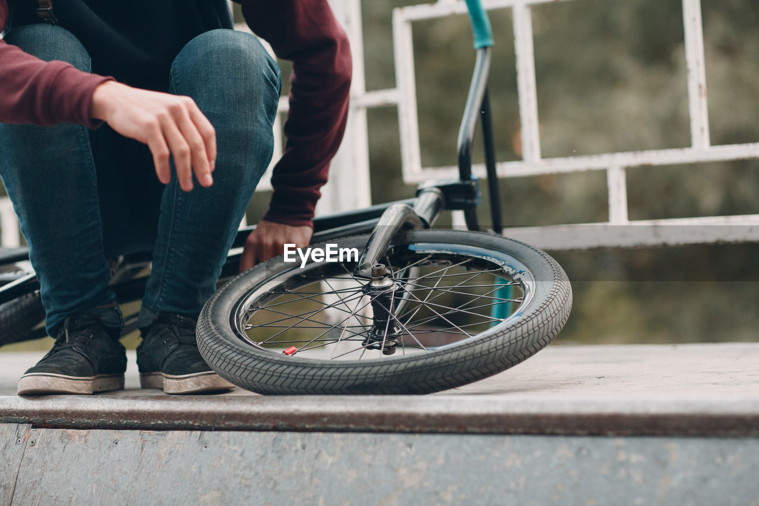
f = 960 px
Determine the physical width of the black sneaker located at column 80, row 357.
About 0.10 metres.
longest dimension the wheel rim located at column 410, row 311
About 0.45 metres.
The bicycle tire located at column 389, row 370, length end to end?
About 0.44 metres.
